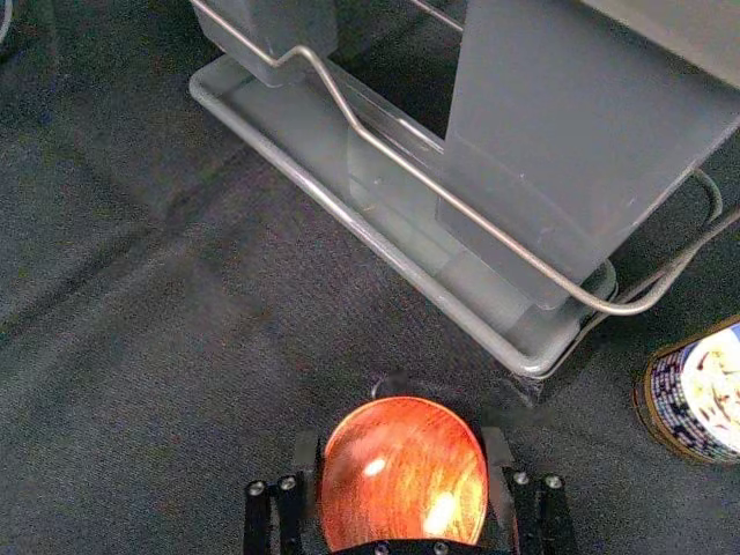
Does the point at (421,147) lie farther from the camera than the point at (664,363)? Yep
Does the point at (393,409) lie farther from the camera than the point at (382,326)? Nope
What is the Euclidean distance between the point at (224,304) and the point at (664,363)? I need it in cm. 18.4
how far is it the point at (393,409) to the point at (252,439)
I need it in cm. 6.3
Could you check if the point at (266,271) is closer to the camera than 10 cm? Nope
